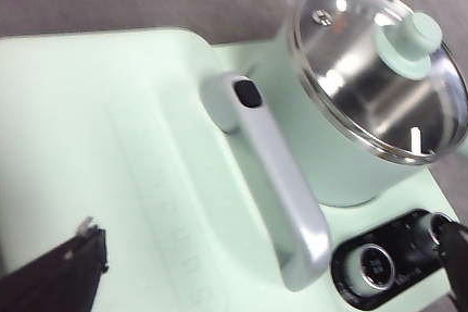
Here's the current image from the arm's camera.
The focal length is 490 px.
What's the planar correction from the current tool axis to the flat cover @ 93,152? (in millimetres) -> left by 104 millimetres; down by 44 millimetres
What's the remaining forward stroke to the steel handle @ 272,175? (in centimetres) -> 15.2 centimetres
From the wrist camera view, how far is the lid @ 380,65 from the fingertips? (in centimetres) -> 23.5 centimetres
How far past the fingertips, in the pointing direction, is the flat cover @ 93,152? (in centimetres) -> 15.3 centimetres
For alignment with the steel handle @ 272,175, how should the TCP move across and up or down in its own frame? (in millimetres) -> left by 2 millimetres; down by 59 millimetres
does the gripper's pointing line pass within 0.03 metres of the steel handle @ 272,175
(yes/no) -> no
